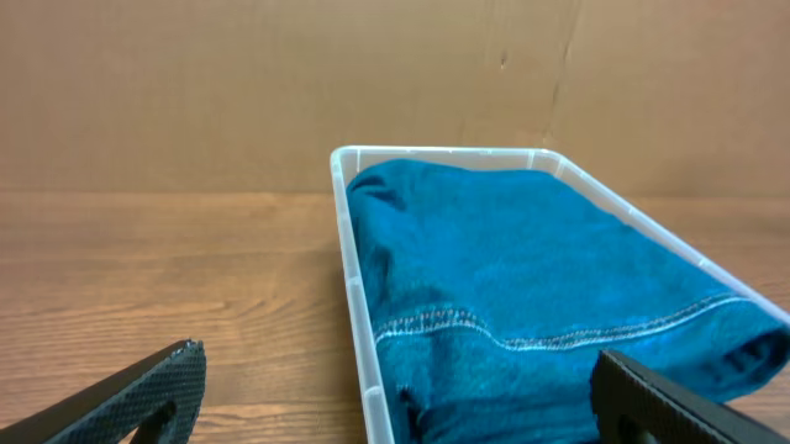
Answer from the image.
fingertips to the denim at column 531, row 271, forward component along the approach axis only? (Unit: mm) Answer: Approx. 177 mm.
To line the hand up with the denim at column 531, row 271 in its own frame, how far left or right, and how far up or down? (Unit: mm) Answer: Right by 99 mm, then down by 89 mm.
